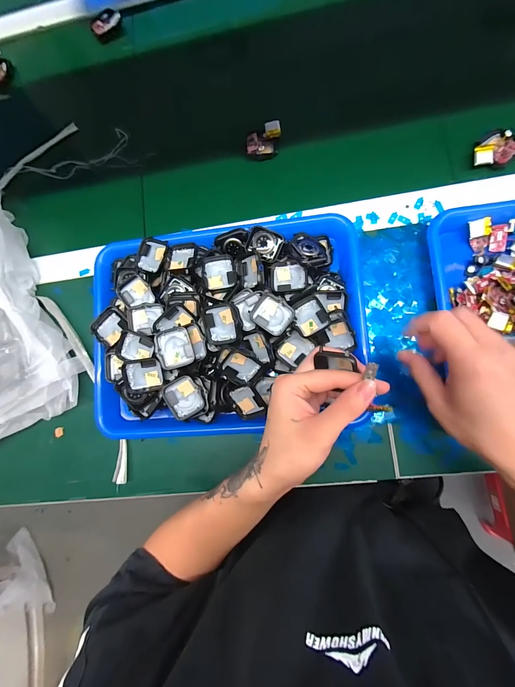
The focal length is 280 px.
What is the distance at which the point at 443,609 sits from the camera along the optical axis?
21.4 centimetres

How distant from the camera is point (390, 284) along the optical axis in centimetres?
34.7

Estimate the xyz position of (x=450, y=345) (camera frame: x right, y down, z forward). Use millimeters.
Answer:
(151, 2, 220)

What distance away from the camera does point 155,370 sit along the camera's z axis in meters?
0.322

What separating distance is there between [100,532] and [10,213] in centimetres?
111.1

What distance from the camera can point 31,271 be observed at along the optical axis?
398 millimetres

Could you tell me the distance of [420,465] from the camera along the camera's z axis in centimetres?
32.3

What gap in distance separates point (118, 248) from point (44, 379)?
0.187m

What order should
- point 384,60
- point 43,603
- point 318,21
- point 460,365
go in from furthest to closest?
point 43,603 → point 384,60 → point 318,21 → point 460,365

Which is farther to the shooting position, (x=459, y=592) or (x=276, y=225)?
(x=276, y=225)

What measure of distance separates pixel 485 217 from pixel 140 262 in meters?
0.407

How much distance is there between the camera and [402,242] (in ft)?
1.144

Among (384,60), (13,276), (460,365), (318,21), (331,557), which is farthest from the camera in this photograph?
(384,60)

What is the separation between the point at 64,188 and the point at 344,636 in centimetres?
67.0

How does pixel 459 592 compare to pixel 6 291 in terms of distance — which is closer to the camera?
pixel 459 592

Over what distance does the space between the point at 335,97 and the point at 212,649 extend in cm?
120.0

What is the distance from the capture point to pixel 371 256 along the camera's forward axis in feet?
1.147

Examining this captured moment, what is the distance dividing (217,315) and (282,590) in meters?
0.260

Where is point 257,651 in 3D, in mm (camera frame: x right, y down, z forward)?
(0, 219, 201)

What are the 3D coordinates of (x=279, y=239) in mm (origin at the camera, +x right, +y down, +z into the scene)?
(26, -123, 334)

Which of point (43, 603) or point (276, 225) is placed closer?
point (276, 225)

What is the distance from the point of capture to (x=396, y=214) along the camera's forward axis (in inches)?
13.89

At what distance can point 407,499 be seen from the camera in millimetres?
393
